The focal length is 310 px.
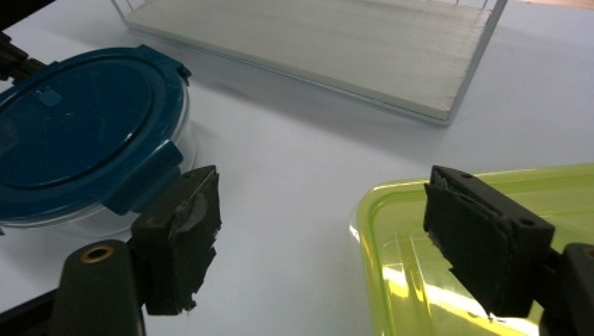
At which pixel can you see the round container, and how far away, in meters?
(86, 140), 0.180 meters

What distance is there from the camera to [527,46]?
28.3 cm

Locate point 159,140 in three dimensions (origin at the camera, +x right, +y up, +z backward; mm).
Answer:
(-78, 16, -173)

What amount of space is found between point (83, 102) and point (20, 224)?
0.275ft

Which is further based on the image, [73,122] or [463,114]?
[463,114]

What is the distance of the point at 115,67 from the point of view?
216mm

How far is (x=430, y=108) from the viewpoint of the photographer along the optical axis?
0.786ft

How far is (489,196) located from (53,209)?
193mm

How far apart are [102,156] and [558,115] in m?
0.323

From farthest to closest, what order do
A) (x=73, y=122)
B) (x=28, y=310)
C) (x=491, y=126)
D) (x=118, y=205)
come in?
(x=491, y=126)
(x=73, y=122)
(x=118, y=205)
(x=28, y=310)

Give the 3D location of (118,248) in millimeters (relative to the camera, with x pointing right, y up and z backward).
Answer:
(-39, -17, -66)

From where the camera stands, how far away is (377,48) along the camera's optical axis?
0.289 meters

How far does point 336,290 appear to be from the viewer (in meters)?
0.186

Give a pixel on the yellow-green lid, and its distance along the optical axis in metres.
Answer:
(422, 280), 0.181 metres

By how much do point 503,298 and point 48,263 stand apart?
0.897 feet

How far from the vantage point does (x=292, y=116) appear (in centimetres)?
27.0

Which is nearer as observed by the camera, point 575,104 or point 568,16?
point 575,104

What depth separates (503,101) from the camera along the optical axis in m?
0.250

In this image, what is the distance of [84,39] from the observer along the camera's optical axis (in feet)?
1.250
